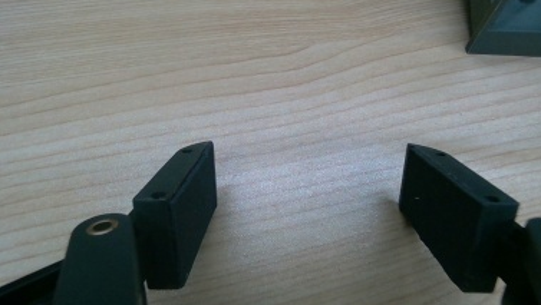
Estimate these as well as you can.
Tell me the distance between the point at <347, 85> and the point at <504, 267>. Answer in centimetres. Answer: About 9.3 centimetres.
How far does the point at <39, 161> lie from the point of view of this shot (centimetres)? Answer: About 12.1 centimetres.
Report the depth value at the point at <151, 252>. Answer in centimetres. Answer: About 6.8 centimetres.
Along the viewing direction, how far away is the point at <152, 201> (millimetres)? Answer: About 65 millimetres.
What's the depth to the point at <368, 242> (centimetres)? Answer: About 10.6 centimetres.
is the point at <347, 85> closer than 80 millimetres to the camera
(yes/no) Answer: No.
